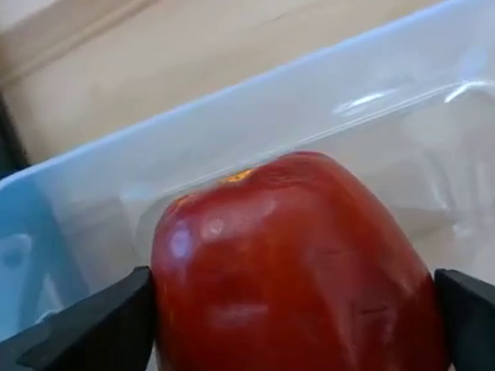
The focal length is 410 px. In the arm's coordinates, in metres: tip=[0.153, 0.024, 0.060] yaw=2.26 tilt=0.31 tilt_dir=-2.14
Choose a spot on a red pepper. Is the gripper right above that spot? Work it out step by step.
Red pepper: at (303, 347)
Going straight down, the gripper lands at: (298, 286)
Offset right in the picture ≈ 0.001 m
Offset up in the picture ≈ -0.006 m
Picture right, in the arm's axes = (cos(yaw), sin(yaw)) = (cos(2.26), sin(2.26)) = (-0.636, 0.772)
Picture up, in the arm's axes = (-sin(yaw), cos(yaw)) = (-0.772, -0.636)
Move = offset right × picture right + offset up × picture up = 0.001 × (-0.636, 0.772) + (-0.006) × (-0.772, -0.636) = (0.004, 0.005) m
Target = tip + move = (0.153, 0.024) + (0.004, 0.005) = (0.157, 0.029) m
Length of the move = √(0.004² + 0.005²) = 0.006 m
Lined up (within 0.02 m)? 0.006 < 0.02, so yes
